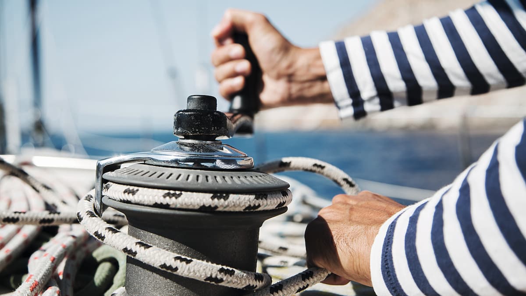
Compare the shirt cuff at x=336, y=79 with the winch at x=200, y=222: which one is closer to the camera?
the winch
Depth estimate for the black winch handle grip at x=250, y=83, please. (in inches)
35.1 inches
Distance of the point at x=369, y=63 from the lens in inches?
33.0 inches
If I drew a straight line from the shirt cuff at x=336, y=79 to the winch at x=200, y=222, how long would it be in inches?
16.6 inches
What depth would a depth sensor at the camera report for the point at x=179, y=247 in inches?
19.5 inches
